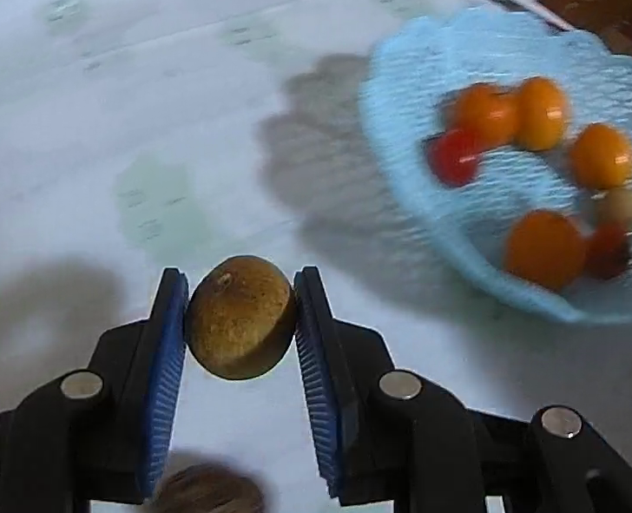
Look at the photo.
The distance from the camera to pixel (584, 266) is 24.7 centimetres.
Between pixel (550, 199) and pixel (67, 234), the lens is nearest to pixel (67, 234).
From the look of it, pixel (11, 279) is 21.7 centimetres from the camera.
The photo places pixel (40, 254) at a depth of 22.6 centimetres.
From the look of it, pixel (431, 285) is 24.4 centimetres from the camera.
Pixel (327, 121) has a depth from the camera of 30.0 centimetres.
